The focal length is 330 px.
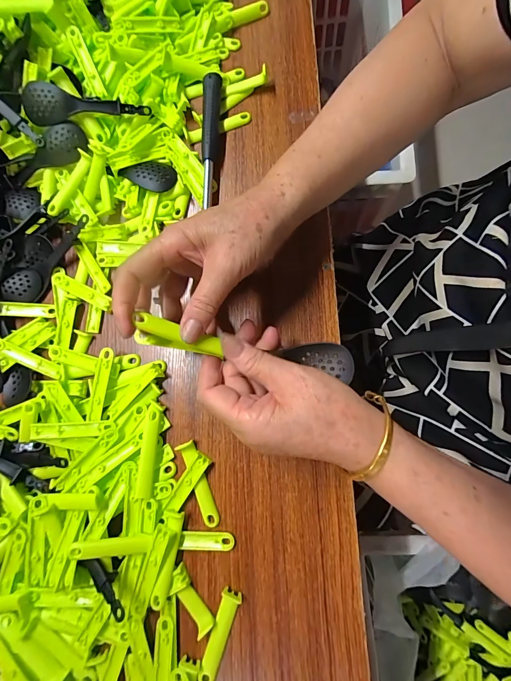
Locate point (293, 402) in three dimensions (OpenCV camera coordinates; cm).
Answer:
(2.5, 4.0, 22.3)

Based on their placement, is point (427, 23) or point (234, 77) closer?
point (427, 23)

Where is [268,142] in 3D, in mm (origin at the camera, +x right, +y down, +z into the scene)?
(13, -220, 342)

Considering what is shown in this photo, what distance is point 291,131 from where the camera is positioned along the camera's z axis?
1.119ft

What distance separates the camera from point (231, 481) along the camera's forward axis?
0.309 m

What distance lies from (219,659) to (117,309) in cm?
30.3

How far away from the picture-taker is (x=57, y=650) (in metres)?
0.299

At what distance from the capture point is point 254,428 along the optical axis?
22.4cm

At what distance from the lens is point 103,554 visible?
287 mm

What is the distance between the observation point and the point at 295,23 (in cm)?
35.6

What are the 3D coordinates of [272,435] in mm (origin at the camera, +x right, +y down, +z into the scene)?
(10, 60, 221)

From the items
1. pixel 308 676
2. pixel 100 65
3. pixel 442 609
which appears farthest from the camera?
pixel 442 609

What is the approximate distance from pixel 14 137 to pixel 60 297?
0.194m

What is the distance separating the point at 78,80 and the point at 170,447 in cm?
39.6

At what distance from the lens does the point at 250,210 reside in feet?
0.765

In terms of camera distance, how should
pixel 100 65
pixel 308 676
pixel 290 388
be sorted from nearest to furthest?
pixel 290 388, pixel 308 676, pixel 100 65

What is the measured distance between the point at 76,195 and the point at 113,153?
62 mm

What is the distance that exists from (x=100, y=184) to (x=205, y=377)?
0.834ft

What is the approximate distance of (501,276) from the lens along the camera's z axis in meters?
0.317

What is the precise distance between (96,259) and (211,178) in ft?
0.501

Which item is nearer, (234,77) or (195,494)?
(195,494)

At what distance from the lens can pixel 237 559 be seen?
0.301m
